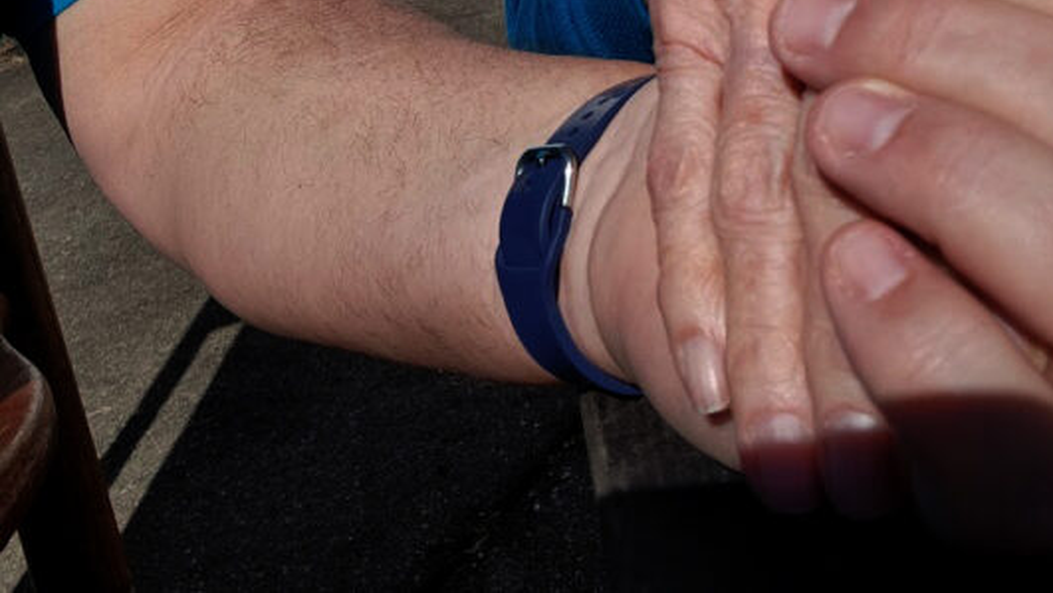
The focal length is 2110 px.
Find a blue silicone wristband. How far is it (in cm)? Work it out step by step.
Position in the image: (548, 238)
Edges: (544, 365), (580, 108)
Size in pixels = √((580 − 544)² + (365 − 108)²) = 260 px
Real size ≈ 6.0 cm
Distance from the camera = focal length × real size / size in pixels = 2110 × 6.0 / 260 = 48.7 cm
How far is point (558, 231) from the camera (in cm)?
48.2
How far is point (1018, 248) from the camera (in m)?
0.36
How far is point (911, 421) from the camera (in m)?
0.36
